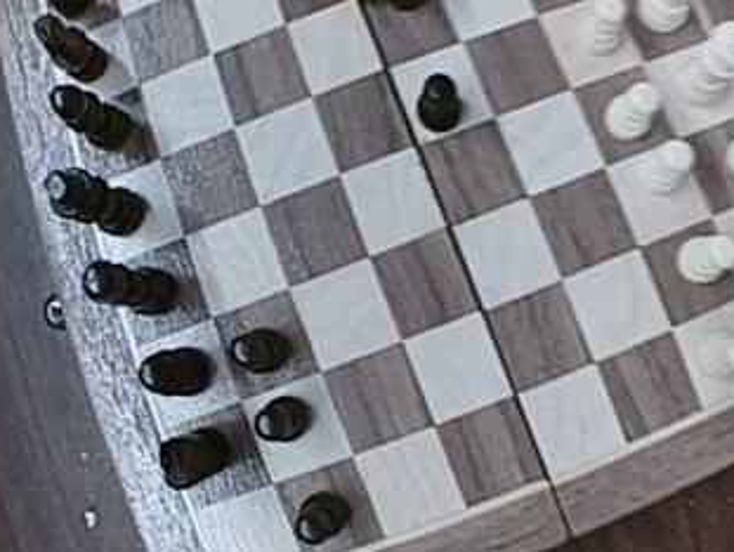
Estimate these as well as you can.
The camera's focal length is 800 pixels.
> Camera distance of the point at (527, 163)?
272 millimeters.
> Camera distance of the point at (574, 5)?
276 millimeters.
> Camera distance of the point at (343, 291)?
273 millimeters.
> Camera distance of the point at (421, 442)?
266 millimeters.
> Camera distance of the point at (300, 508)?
268 millimeters.
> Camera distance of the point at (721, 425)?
257 millimeters.
